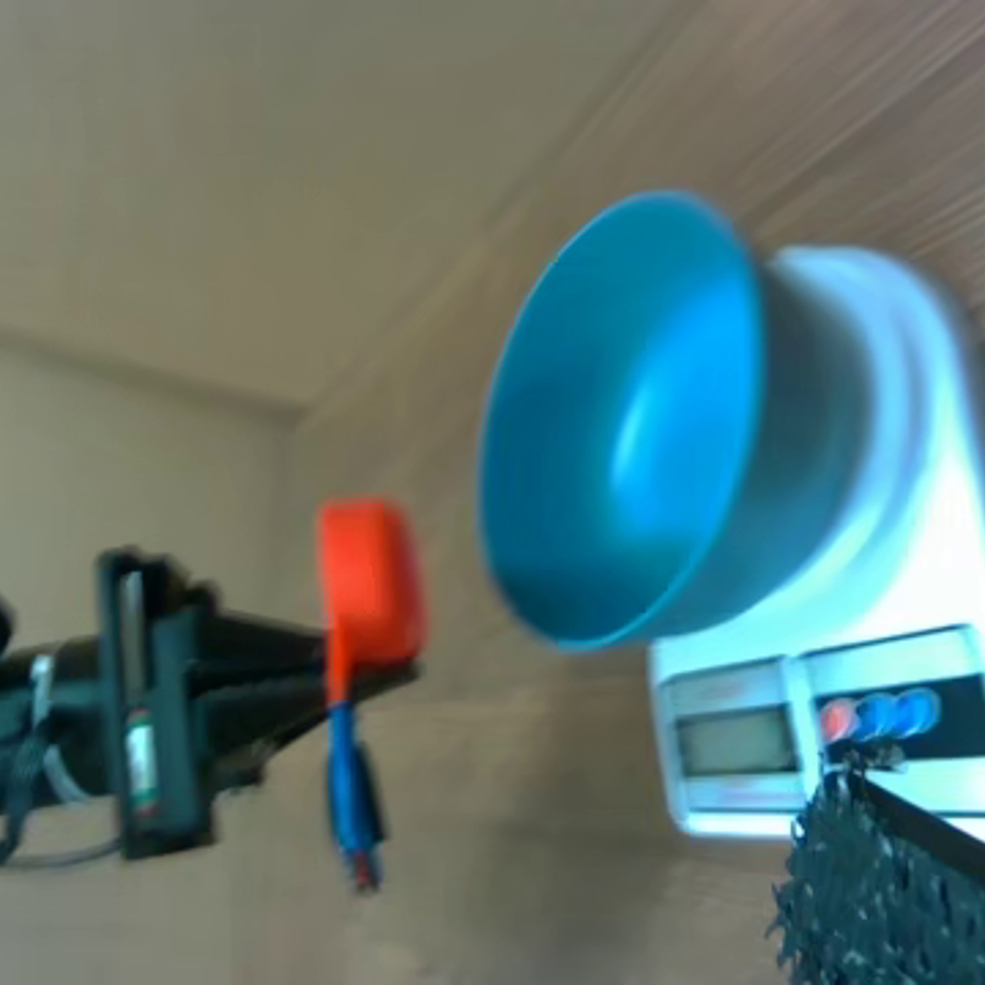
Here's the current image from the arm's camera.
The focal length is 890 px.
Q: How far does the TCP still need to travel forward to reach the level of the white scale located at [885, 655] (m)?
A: The white scale located at [885, 655] is 0.170 metres ahead.
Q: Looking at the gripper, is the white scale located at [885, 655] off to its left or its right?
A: right
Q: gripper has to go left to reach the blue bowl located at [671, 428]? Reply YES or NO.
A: NO
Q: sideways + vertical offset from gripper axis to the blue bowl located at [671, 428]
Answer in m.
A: In gripper coordinates, pointing the fingers straight at the blue bowl located at [671, 428] calls for a shift of 0.125 metres right and 0.063 metres down.
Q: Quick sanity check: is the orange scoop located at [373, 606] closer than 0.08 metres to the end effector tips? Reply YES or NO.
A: NO
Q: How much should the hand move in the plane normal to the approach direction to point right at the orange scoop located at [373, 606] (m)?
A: The sideways and vertical offset from the gripper's axis to the orange scoop located at [373, 606] is 0.002 metres left and 0.085 metres down.
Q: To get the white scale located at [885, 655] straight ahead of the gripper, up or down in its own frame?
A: In the gripper's own frame, the vertical direction toward the white scale located at [885, 655] is down.
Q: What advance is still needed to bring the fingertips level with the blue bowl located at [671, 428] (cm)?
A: About 28.5 centimetres.
